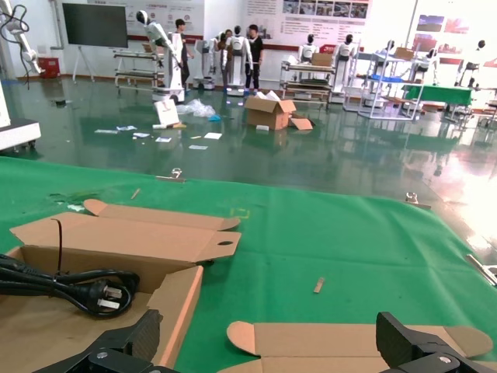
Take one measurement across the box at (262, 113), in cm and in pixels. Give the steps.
Actual size ~ 55.5 cm
Edge pixels: (247, 112), (288, 115)
Size in the image = sqrt((288 - 247)**2 + (115 - 112)**2) = 41 px
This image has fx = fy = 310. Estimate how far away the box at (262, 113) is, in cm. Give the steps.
Distance = focal length * actual size / size in the image = 310 * 55.5 / 41 = 419.6 cm
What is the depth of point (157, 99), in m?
4.79
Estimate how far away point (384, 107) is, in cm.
507.4
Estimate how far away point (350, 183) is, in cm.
283.1
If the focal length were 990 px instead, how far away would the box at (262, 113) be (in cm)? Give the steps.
Distance = focal length * actual size / size in the image = 990 * 55.5 / 41 = 1340.1 cm
